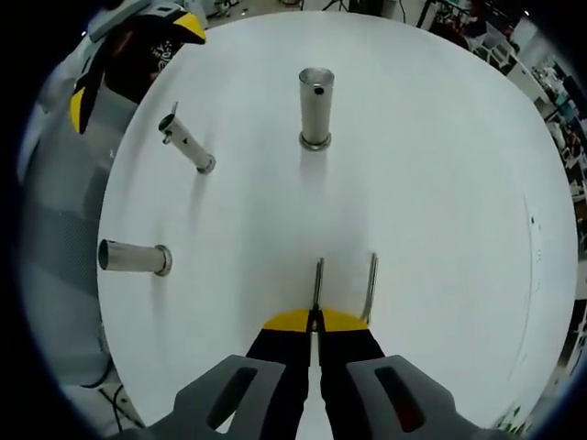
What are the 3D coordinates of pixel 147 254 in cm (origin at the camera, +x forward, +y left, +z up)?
(10.8, 11.8, -2.2)

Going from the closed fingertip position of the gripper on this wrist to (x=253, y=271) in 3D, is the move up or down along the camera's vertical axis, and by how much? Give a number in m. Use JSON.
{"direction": "up", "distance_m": 0.029}

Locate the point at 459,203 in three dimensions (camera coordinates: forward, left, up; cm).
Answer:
(13.3, -13.7, 1.8)

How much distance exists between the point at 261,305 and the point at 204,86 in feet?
0.823

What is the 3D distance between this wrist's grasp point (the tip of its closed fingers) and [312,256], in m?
0.040

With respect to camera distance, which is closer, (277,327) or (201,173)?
(277,327)

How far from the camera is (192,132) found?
15.6 cm

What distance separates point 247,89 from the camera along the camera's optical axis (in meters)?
0.165

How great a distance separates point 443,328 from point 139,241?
0.926ft

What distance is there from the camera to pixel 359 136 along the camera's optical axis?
147mm

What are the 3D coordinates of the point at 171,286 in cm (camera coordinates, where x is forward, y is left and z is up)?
(12.7, 11.1, -5.2)

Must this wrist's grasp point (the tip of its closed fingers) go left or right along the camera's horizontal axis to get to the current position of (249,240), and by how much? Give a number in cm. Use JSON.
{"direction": "left", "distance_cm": 4.3}

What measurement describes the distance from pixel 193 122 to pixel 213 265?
149 mm

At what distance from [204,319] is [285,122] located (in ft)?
0.575

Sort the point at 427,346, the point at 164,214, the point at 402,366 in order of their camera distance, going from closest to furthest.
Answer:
the point at 402,366 → the point at 427,346 → the point at 164,214

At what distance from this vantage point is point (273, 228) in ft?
0.439

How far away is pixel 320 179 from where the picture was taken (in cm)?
14.0

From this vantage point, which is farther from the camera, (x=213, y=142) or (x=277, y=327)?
(x=213, y=142)

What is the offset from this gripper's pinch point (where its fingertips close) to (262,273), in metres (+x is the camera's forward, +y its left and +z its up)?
(0.002, 0.033, 0.028)

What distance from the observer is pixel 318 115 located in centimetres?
11.0

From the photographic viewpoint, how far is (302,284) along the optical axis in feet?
0.412

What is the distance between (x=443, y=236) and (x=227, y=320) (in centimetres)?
17.8

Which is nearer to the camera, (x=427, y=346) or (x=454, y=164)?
(x=427, y=346)

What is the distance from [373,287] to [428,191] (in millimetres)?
90

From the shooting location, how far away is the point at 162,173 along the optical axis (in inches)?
5.83

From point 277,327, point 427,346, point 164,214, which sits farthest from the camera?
point 164,214
